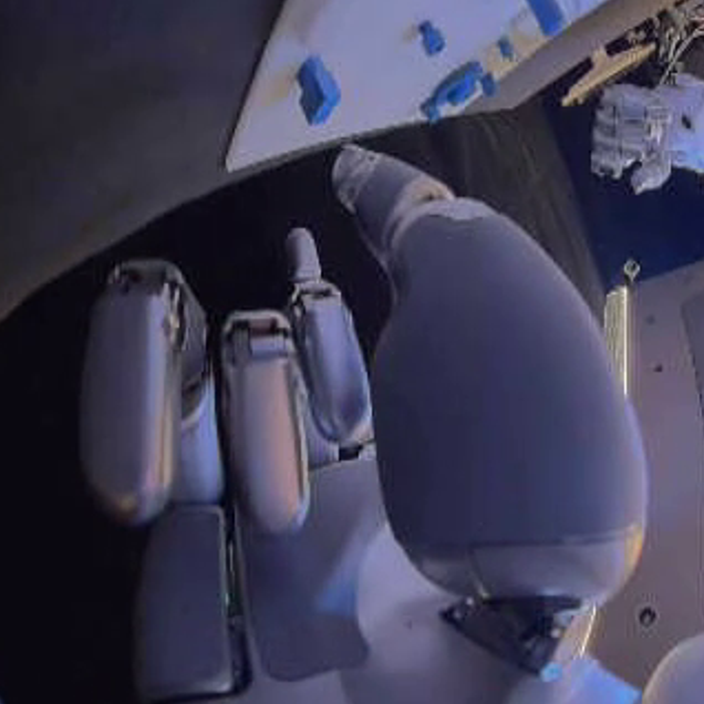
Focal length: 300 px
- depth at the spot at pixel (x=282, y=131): 18.8 cm.
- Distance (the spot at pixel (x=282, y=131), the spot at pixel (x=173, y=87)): 9.7 cm.
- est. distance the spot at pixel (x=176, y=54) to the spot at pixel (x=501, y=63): 36.0 cm.
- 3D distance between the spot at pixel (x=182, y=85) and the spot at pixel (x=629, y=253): 311.0 cm.
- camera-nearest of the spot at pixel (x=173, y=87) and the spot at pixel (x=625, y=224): The spot at pixel (x=173, y=87).
